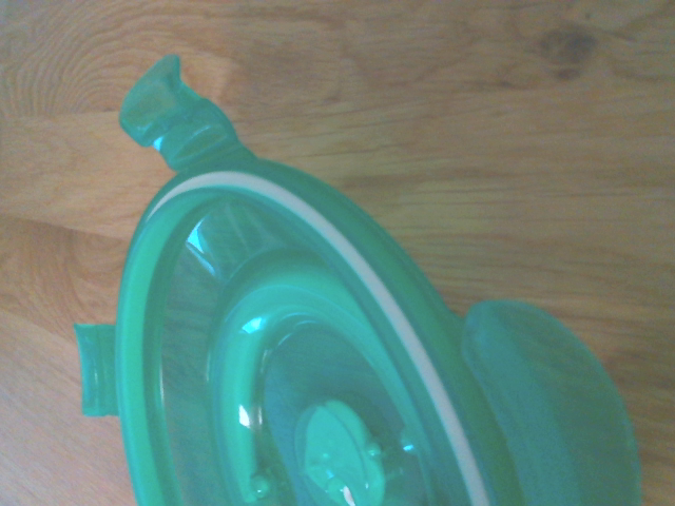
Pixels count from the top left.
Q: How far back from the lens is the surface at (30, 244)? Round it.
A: The surface at (30, 244) is at a depth of 32 centimeters.
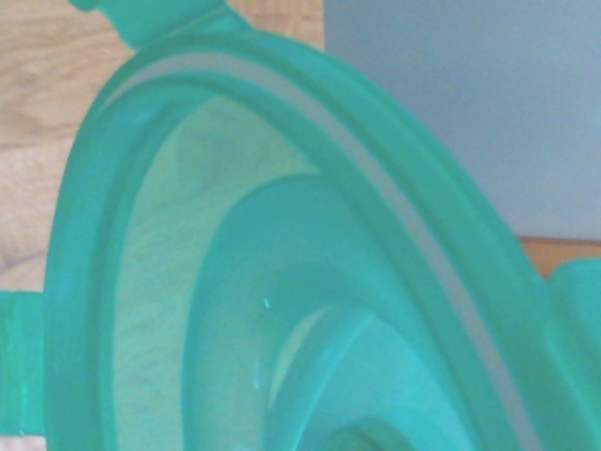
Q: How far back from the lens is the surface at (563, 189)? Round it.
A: The surface at (563, 189) is at a depth of 268 centimeters.
